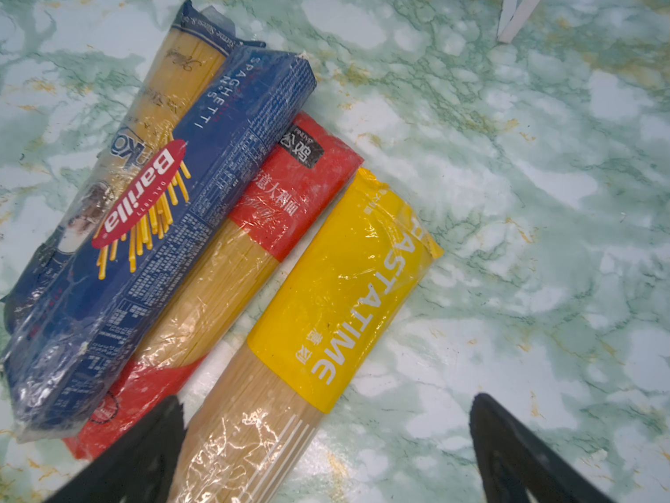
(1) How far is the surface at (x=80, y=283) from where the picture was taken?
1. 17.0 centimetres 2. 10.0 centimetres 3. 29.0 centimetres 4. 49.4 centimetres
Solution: 1
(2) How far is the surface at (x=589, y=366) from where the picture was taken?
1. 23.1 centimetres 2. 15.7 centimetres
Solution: 1
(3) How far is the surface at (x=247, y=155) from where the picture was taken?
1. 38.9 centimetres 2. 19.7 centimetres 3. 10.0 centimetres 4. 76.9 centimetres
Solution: 2
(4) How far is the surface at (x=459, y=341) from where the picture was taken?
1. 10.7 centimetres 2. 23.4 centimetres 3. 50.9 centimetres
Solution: 2
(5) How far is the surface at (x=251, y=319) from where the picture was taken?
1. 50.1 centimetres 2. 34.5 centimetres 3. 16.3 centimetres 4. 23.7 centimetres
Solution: 4
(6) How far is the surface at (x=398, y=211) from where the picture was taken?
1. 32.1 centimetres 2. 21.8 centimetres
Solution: 2
